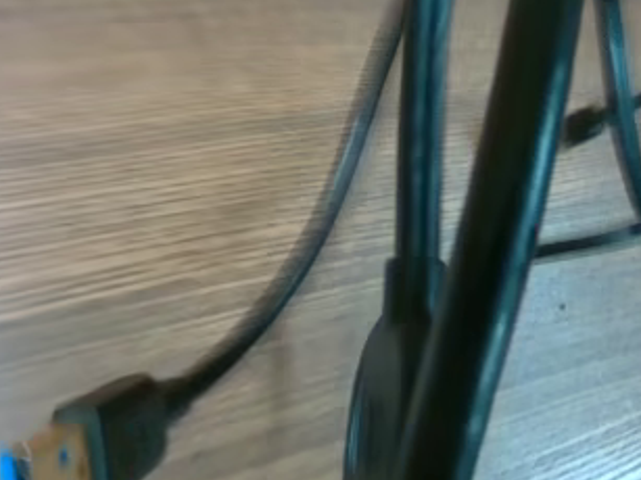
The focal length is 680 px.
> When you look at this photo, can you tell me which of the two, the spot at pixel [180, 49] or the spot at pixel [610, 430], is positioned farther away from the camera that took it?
the spot at pixel [610, 430]
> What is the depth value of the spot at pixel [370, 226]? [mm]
294 mm
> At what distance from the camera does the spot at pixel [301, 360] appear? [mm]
281 mm
